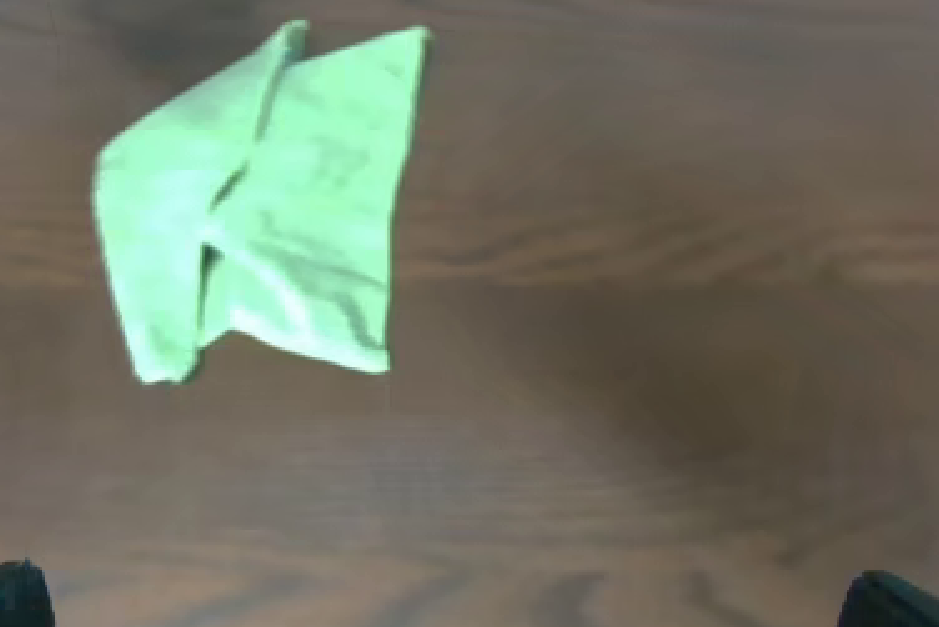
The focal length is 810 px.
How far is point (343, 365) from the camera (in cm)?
48.4
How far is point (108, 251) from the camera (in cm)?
50.6
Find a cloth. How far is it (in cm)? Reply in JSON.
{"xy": [248, 181], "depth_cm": 53.1}
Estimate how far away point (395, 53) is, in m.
0.584
